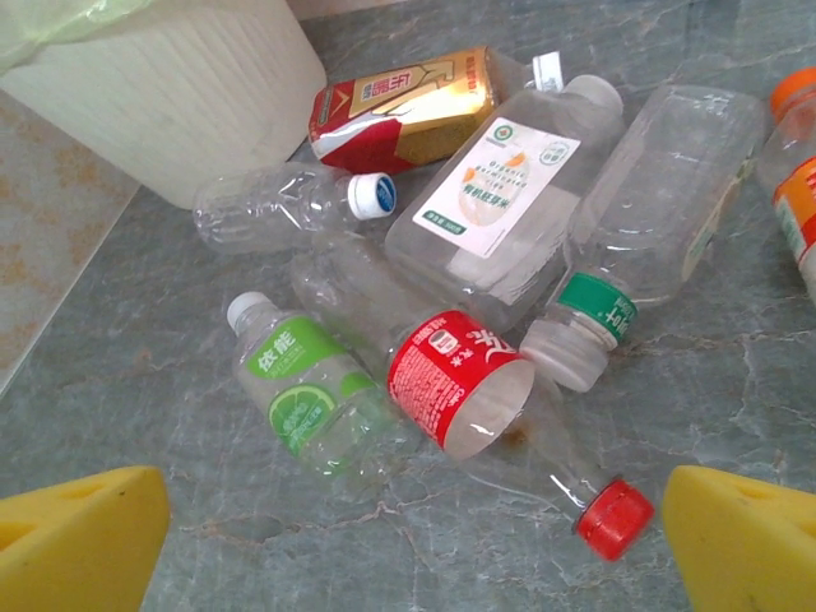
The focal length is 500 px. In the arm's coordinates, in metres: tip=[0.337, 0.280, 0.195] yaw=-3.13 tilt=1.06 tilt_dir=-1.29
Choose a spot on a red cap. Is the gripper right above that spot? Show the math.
Red cap: at (613, 522)
Going straight down, the gripper lands at: (575, 557)
Offset right in the picture ~ 0.024 m
Offset up in the picture ~ 0.008 m
Picture right, in the arm's axes = (cos(yaw), sin(yaw)) = (cos(-3.13), sin(-3.13)) = (-1.000, -0.012)
Picture up, in the arm's axes = (-sin(yaw), cos(yaw)) = (0.012, -1.000)
Move = offset right * picture right + offset up * picture up = 0.024 * (-1.000, -0.012) + 0.008 * (0.012, -1.000) = (-0.024, -0.008) m
Target = tip + move = (0.337, 0.280) + (-0.024, -0.008) = (0.313, 0.272) m
Length of the move = sqrt((-0.024)**2 + (-0.008)**2) = 0.025 m
Lined up (within 0.02 m)? 0.025 >= 0.02, so no
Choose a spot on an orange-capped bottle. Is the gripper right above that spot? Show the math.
Orange-capped bottle: at (786, 168)
Going straight down, the gripper lands at: (575, 557)
Offset right in the picture ~ 0.132 m
Offset up in the picture ~ 0.159 m
Picture right, in the arm's axes = (cos(yaw), sin(yaw)) = (cos(-3.13), sin(-3.13)) = (-1.000, -0.012)
Picture up, in the arm's axes = (-sin(yaw), cos(yaw)) = (0.012, -1.000)
Move = offset right * picture right + offset up * picture up = 0.132 * (-1.000, -0.012) + 0.159 * (0.012, -1.000) = (-0.130, -0.161) m
Target = tip + move = (0.337, 0.280) + (-0.130, -0.161) = (0.207, 0.119) m
Length of the move = sqrt((-0.130)**2 + (-0.161)**2) = 0.207 m
Lined up (within 0.02 m)? 0.207 >= 0.02, so no
